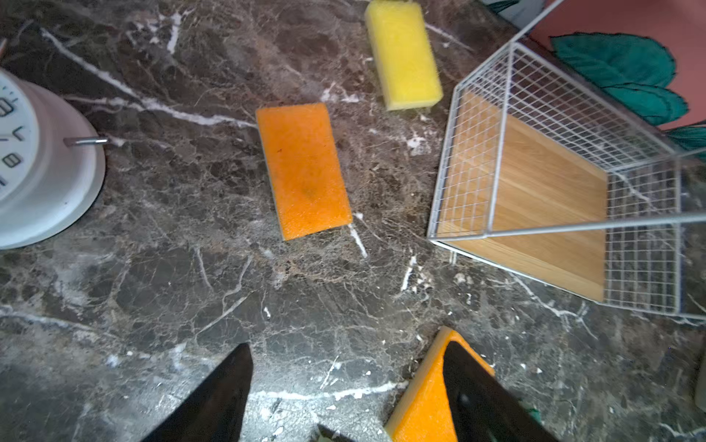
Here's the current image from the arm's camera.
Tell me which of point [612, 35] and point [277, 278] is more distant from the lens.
point [612, 35]
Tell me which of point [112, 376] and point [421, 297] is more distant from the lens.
point [421, 297]
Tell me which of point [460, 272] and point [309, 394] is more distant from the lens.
point [460, 272]
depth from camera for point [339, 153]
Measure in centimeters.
26.9 centimetres
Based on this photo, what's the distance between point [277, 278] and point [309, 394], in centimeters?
10.4 centimetres
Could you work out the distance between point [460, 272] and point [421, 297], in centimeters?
6.2 centimetres
